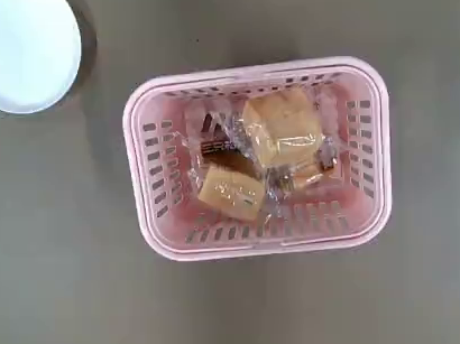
(1) How much length does the small pink basket have?
Solution: Roughly 0.27 m at its longest.
(2) Looking at the picture, what's the actual width of the small pink basket?
Solution: That'd be about 0.19 m.
(3) How far away from the viewer does the white plate at (11, 26) sit?
Solution: That's 0.58 m.
